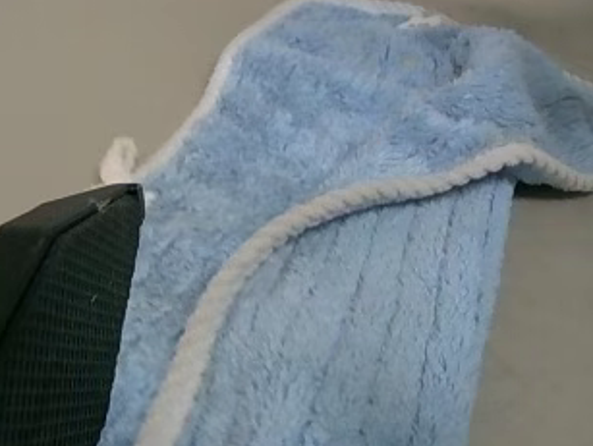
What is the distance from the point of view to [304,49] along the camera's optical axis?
29.6 cm

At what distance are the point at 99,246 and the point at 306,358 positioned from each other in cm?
9.5

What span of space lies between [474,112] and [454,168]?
0.029 metres

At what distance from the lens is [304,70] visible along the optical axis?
10.97 inches

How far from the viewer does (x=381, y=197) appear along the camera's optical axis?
0.224 m

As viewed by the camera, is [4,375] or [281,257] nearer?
[4,375]

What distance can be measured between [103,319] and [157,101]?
203 mm

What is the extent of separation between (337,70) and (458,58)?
0.175 feet

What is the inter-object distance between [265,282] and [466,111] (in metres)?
0.102

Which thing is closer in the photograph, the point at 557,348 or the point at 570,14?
the point at 557,348

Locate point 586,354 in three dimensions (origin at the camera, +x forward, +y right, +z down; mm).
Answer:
(201, 76, 34)

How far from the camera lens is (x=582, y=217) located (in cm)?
25.1

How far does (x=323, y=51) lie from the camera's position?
0.979 ft

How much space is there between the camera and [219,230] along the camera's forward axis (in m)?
0.210

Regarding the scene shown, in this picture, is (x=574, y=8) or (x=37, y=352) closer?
(x=37, y=352)

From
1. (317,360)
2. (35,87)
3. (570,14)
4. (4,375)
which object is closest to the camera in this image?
(4,375)

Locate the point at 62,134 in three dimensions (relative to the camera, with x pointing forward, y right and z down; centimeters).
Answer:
(25.5, -7.8, -3.0)

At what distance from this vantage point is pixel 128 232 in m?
0.099

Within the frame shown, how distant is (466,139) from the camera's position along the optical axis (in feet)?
0.794

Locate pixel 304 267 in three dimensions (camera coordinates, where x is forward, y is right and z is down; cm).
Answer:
(20.1, 0.2, 1.1)

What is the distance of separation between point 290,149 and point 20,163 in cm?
8.5

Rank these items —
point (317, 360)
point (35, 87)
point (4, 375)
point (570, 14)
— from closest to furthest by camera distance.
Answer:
point (4, 375) → point (317, 360) → point (35, 87) → point (570, 14)

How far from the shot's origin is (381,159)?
24.1 centimetres
